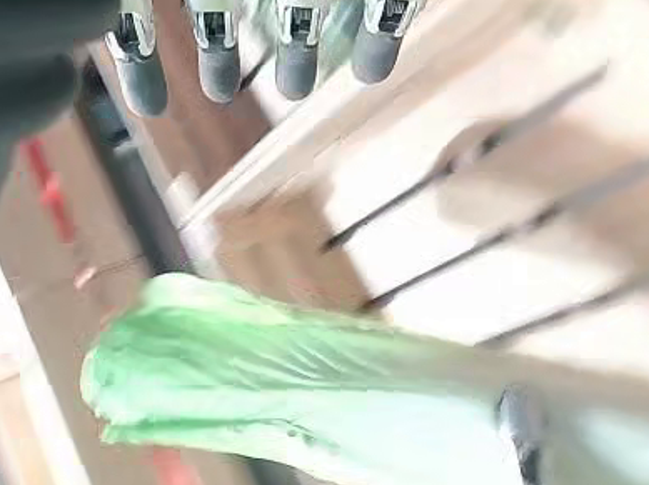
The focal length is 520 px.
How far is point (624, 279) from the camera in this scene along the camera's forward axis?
0.493 meters

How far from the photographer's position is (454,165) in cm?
55.0

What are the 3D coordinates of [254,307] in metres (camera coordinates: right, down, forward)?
(-0.031, 0.029, 0.234)

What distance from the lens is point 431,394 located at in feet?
0.637

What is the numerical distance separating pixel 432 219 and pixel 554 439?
0.378 m

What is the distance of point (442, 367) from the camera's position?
19.9 cm

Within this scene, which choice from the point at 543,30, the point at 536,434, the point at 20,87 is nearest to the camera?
the point at 20,87

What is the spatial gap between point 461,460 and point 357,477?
0.123ft

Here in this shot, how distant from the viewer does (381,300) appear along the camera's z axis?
2.039ft

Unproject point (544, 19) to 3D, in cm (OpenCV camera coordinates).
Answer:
(18.3, -18.8, 46.5)

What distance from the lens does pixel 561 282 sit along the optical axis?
52.0cm

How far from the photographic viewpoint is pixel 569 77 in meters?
0.484

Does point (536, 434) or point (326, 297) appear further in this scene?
point (326, 297)

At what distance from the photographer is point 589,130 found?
48.5 centimetres

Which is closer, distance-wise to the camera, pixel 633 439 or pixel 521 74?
pixel 633 439

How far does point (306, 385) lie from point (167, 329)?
0.070 meters

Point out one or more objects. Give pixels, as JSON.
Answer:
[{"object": "held cabbage", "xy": [321, 407]}]

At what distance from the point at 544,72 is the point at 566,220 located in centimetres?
13.4
